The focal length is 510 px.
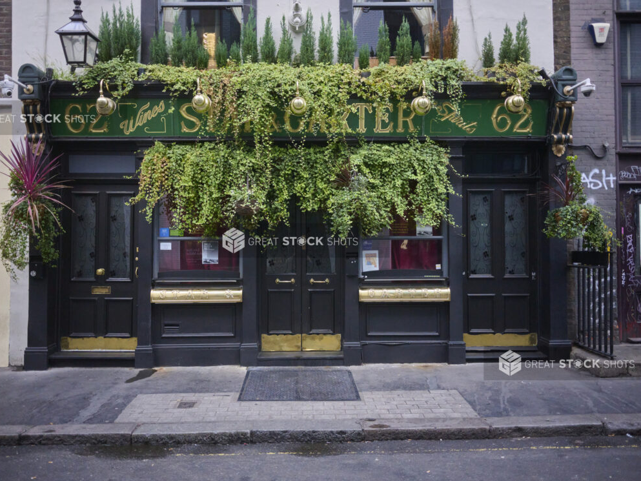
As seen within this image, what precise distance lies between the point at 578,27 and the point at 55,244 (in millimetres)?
8887

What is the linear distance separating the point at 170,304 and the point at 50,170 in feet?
8.61

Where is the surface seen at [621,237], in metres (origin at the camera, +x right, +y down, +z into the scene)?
(4.81, -0.05, 8.37)

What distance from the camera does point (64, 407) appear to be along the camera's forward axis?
240 inches

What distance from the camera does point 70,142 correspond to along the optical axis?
25.4 feet

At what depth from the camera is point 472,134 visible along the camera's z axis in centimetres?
792

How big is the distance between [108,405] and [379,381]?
11.6ft

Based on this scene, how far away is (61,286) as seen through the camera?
7914mm

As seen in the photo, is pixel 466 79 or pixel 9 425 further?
pixel 466 79

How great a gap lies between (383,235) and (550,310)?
2.78 metres

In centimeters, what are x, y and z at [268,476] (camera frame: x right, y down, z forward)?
(-46, 212, 460)

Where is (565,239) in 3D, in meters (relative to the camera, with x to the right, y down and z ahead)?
(3.67, -0.02, 7.79)

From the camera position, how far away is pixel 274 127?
25.0 ft

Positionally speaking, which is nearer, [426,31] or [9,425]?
[9,425]

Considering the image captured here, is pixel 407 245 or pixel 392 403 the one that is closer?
pixel 392 403

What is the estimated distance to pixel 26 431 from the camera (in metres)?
5.34

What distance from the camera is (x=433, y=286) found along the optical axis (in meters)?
8.08

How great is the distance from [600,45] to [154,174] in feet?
23.8

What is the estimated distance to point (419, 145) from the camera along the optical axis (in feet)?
25.4

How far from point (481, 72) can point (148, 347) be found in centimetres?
658

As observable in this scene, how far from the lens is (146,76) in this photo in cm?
751
